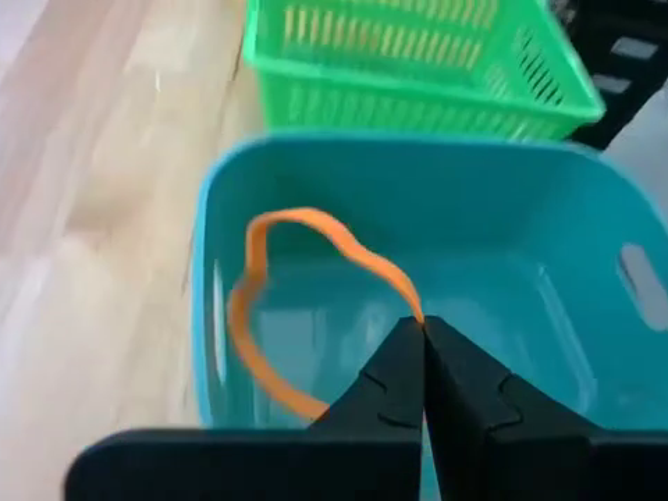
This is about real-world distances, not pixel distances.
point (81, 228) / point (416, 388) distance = 0.153 m
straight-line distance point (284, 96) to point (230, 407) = 0.109 m
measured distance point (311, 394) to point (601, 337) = 0.108 m
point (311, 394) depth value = 0.151 m
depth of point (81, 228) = 0.176 m
